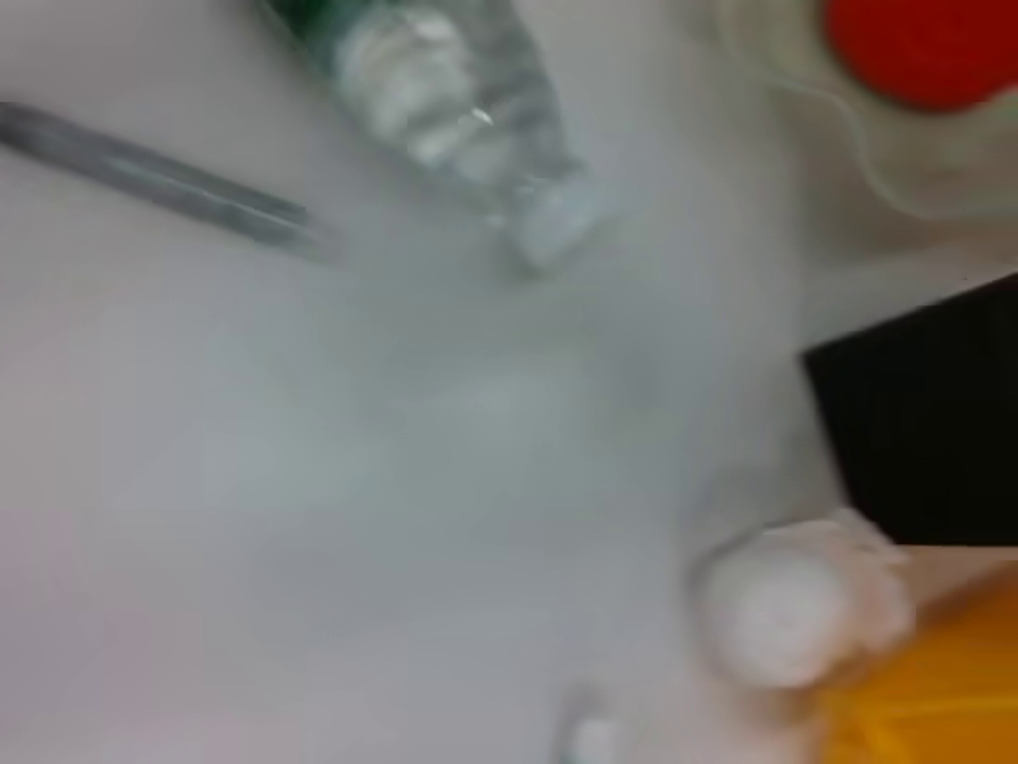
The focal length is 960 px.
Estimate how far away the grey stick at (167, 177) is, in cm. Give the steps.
Actual size: about 1.5 cm
Edges: (158, 204), (174, 159)
Size in pixels = sqrt((174 - 158)^2 + (204 - 159)^2) = 48 px
Depth = focal length * actual size / size in pixels = 960 * 1.5 / 48 = 30.0 cm
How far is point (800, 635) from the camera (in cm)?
32.0
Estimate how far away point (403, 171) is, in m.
0.32
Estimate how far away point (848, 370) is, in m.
0.31
